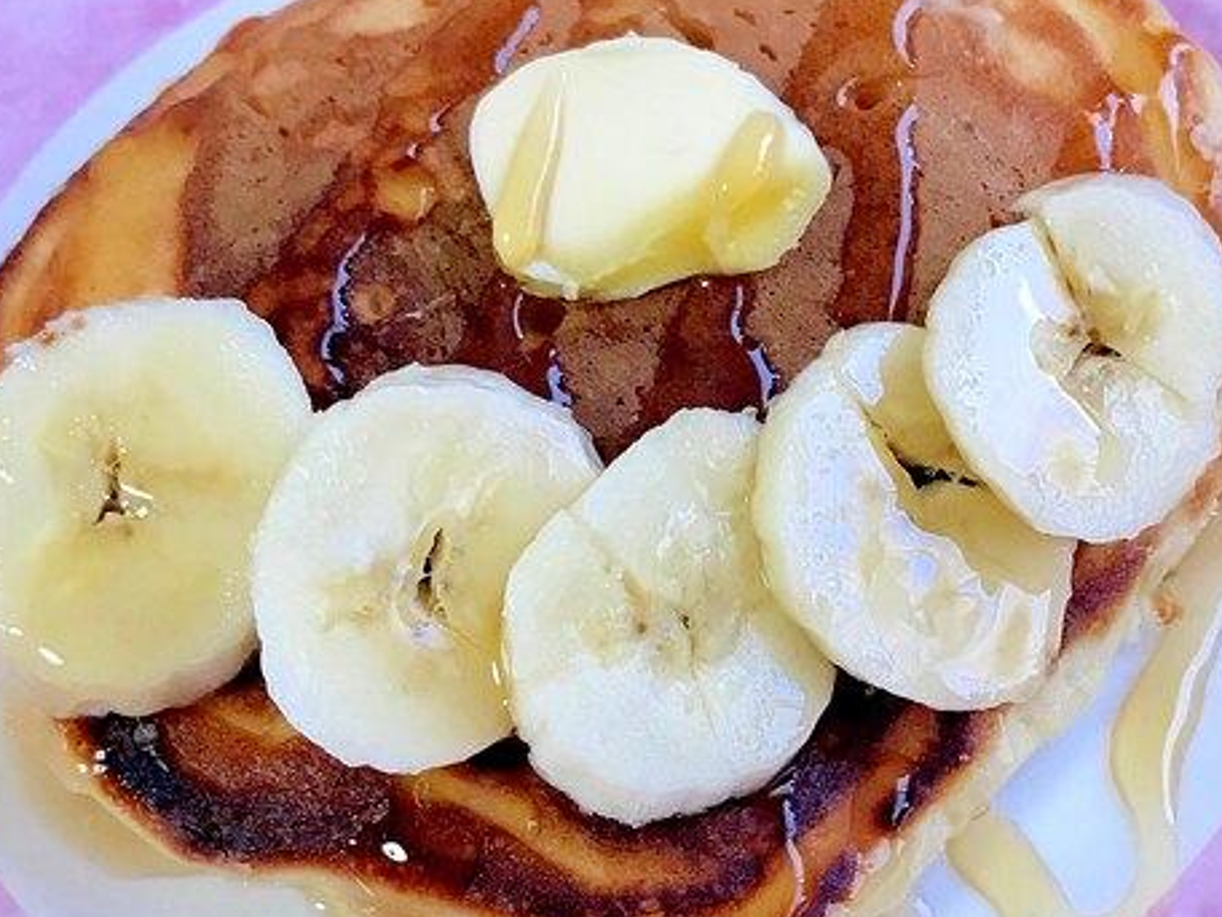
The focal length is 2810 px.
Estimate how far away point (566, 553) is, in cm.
23.0
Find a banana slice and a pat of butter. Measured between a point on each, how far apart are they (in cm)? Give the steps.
Banana slice: at (127, 502), depth ≈ 24.2 cm
Pat of butter: at (641, 170), depth ≈ 25.1 cm
Offset in the image plane ≈ 5.3 cm
Depth offset = 25.1 - 24.2 = 0.9 cm
Total distance = √(offset in the image plane² + depth offset²) = √(5.3² + 0.9²) = 5.4 cm
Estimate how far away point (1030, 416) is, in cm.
23.6
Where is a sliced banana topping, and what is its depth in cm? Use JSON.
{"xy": [660, 634], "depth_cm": 23.2}
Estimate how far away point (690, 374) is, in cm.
25.2
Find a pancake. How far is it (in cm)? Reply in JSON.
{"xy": [419, 272], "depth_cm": 25.8}
